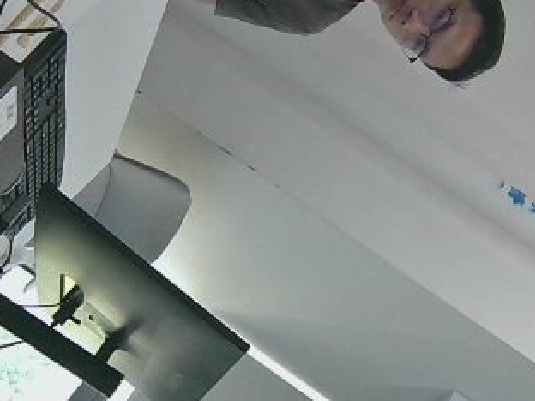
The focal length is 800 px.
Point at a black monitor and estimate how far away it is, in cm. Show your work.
Pixel: (120, 311)
Edge pixels: (34, 238), (213, 384)
Size in pixels = √((213 - 34)² + (384 - 238)²) = 231 px
Real size ≈ 31.7 cm
Depth = focal length × real size / size in pixels = 800 × 31.7 / 231 = 109.8 cm
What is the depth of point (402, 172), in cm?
248.9
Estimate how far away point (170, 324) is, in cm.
100.7
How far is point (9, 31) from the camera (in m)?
0.876
